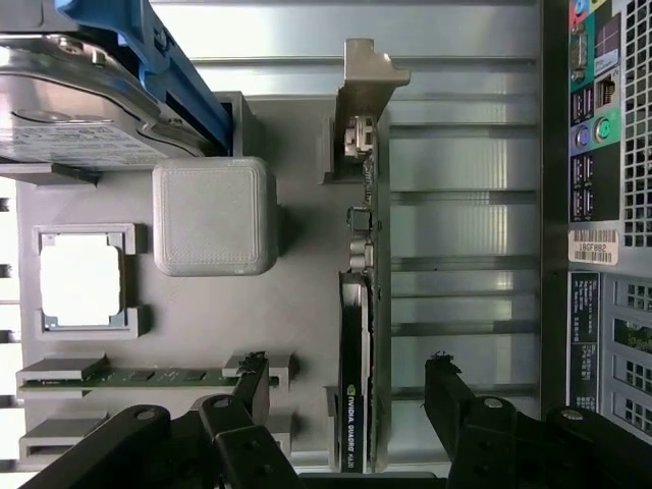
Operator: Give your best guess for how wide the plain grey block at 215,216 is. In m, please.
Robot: 0.030 m
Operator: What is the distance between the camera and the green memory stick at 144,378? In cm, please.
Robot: 21.6 cm
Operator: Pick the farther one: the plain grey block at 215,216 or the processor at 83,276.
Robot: the processor
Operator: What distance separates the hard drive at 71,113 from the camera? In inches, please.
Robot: 4.8 in
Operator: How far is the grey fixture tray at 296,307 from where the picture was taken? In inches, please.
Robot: 9.3 in
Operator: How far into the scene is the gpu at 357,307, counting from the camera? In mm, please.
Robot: 162 mm
